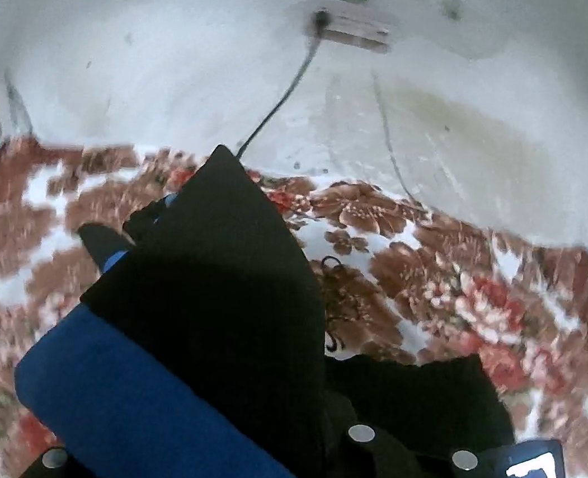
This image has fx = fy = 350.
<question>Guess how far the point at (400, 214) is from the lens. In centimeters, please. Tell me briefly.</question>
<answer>73.2 cm from the camera.</answer>
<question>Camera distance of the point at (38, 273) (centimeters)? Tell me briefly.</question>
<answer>40.4 cm or so.</answer>
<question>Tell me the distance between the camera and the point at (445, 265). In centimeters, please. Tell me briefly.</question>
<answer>Around 66.0 cm.</answer>
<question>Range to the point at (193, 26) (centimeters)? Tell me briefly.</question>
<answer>That's 65.0 cm.</answer>
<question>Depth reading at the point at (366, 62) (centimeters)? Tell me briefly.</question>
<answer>The depth is 66.5 cm.</answer>
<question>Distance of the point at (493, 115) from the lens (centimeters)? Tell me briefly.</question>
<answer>The point at (493, 115) sits about 67.4 cm away.</answer>
